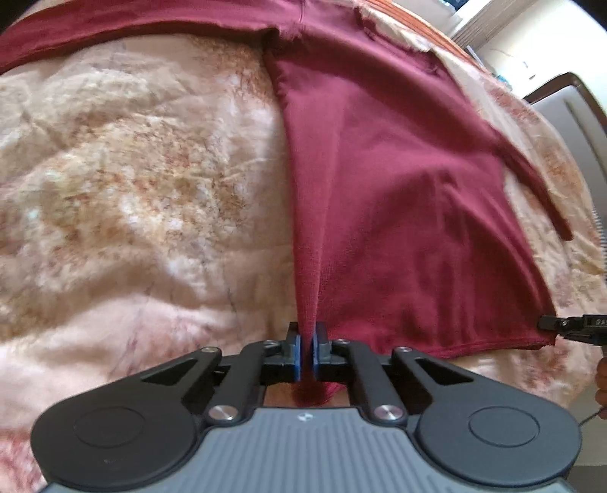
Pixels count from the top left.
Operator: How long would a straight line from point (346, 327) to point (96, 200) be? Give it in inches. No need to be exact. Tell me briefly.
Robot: Estimated: 8 inches.
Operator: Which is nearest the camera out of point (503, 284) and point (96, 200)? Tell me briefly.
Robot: Point (96, 200) sits closer.
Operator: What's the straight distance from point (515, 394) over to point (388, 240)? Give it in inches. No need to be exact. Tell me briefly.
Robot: I'd say 7 inches.
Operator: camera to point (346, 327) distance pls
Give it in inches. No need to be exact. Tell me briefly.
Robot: Roughly 8 inches.
